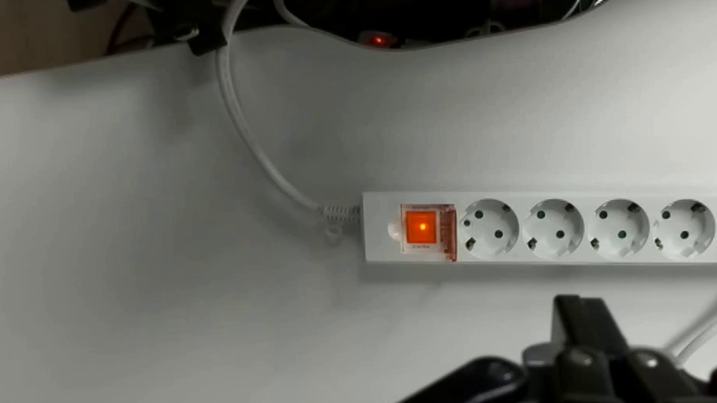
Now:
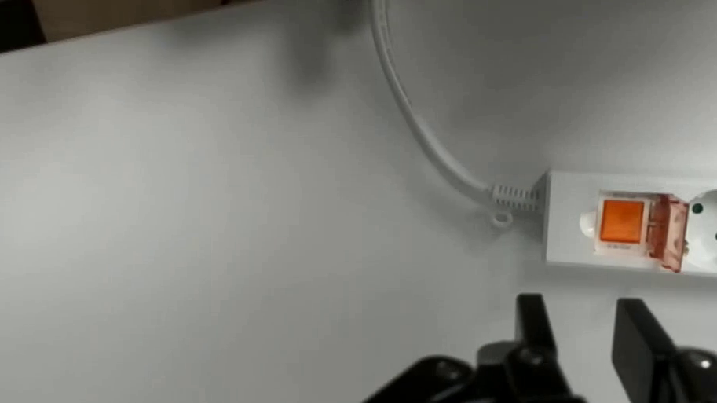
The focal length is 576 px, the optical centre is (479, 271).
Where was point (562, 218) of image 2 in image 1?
[375, 227]
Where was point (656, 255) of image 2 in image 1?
[448, 251]
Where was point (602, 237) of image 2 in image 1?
[408, 240]
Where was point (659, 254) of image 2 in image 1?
[450, 250]
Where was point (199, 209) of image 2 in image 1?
[76, 234]
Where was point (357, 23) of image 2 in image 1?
[206, 78]
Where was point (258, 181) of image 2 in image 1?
[129, 208]
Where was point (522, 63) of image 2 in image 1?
[341, 108]
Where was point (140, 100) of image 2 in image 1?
[19, 143]
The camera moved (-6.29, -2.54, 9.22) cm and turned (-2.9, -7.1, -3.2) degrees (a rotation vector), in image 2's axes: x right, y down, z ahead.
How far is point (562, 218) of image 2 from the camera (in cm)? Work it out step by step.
In image 1: (375, 227)
Lens distortion: small
Without the rotation = (375, 227) rotated by (2.9, 7.1, 3.2) degrees = (450, 195)
Parallax in x = 450 - 562 = -112 px
Pixels from centre = 450 - 479 = -29 px
Depth = (focal length × move right - pixels from centre × move ahead) / parallax = (576 × (-6.29) - (-29) × 9.22) / (-112) = (-3623.04 - (-267.38)) / (-112) = -3355.66 / (-112) = 30.0 cm
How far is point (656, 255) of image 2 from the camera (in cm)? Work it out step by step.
In image 1: (448, 251)
Lens distortion: small
Without the rotation = (448, 251) rotated by (2.9, 7.1, 3.2) degrees = (521, 222)
Parallax in x = 521 - 656 = -135 px
Pixels from centre = 521 - 479 = 42 px
Depth = (focal length × move right - pixels from centre × move ahead) / parallax = (576 × (-6.29) - 42 × 9.22) / (-135) = (-3623.04 - 387.24) / (-135) = -4010.28 / (-135) = 29.7 cm
